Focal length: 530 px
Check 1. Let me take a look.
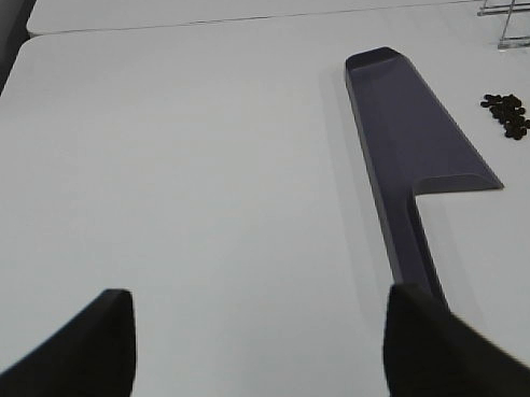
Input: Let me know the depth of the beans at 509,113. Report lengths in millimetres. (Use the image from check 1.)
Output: That's 513 mm.
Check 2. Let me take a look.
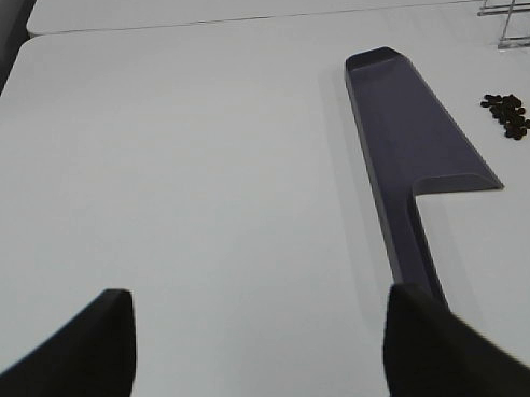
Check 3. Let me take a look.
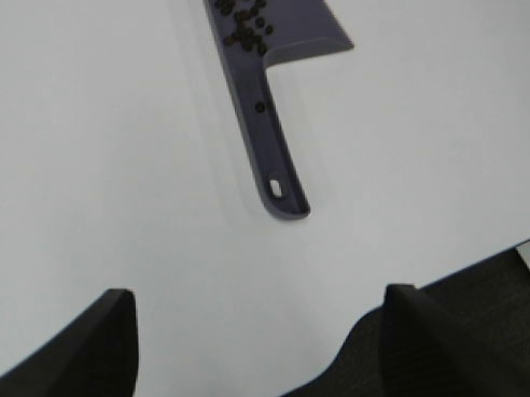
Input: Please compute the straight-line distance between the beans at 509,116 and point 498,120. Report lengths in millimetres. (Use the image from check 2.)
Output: ~11 mm
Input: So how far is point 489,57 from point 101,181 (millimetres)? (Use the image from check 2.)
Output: About 420 mm.
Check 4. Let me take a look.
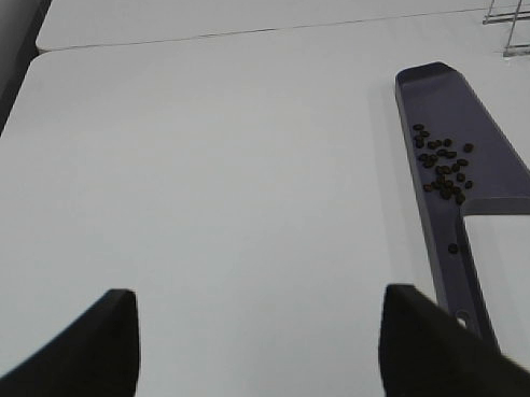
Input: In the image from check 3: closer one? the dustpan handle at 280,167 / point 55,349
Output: That would be point 55,349.
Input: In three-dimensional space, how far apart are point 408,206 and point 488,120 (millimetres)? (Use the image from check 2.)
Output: Roughly 138 mm in a straight line.
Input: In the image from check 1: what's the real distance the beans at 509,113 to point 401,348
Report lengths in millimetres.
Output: About 465 mm apart.
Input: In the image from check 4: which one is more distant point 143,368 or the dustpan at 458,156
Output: The farther one is the dustpan at 458,156.
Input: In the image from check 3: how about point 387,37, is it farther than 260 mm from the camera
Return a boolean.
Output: true
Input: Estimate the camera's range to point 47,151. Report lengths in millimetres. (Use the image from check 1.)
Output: Somewhere near 504 mm.
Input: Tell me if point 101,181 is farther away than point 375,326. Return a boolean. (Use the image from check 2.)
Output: true
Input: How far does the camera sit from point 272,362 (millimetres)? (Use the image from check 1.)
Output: I'd estimate 362 mm.
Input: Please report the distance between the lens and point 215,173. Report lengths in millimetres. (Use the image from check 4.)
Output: About 491 mm from the camera.
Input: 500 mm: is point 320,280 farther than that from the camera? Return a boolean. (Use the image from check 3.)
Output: false
